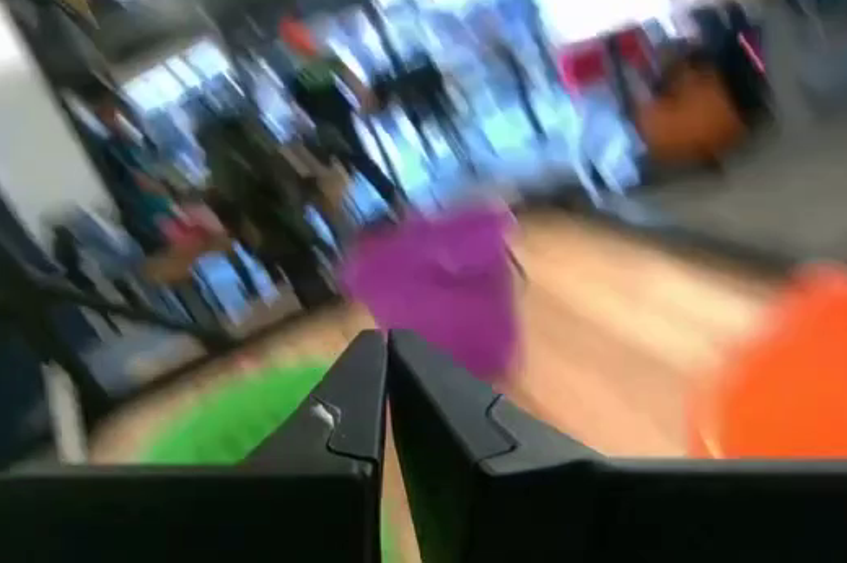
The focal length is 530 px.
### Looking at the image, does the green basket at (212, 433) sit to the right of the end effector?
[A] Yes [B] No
[B] No

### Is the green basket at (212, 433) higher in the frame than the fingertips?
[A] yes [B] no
[B] no

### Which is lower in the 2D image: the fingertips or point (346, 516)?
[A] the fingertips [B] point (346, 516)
[B] point (346, 516)

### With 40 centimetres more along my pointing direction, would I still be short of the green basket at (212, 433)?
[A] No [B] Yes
[A] No

